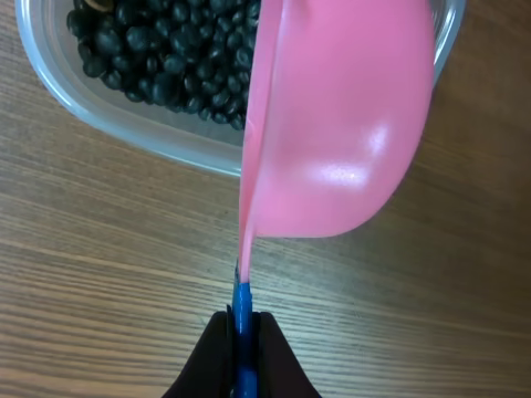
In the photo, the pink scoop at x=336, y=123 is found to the right of the gripper.
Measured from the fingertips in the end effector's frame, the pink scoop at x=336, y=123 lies 0.9 inches right, 2.0 inches up and 0.5 inches forward.
